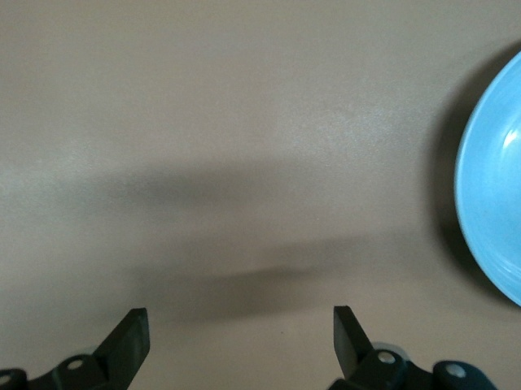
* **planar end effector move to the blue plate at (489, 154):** 0.159m to the right / 0.082m up
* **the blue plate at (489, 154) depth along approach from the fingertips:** 0.048m
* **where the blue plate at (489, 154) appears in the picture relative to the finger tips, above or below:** above
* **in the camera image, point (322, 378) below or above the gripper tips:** below
